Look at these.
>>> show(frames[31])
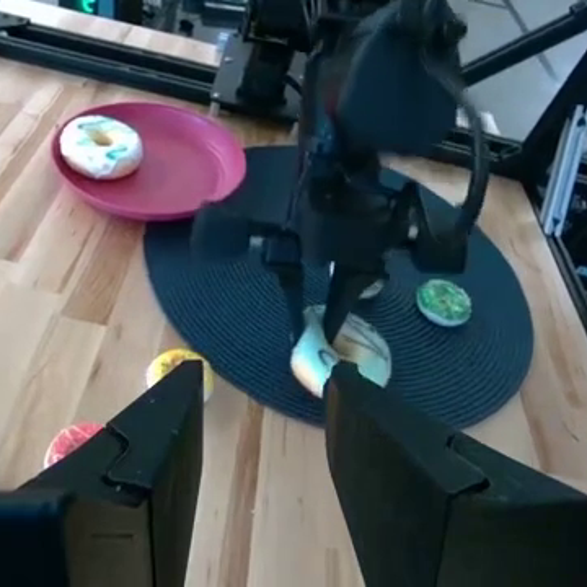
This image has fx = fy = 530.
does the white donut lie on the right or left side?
left
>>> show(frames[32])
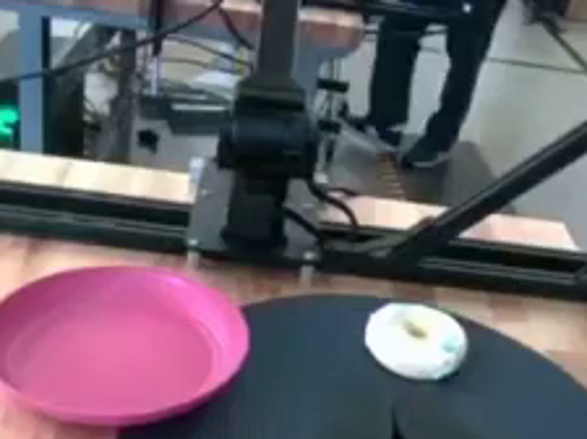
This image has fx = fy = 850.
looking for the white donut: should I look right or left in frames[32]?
right
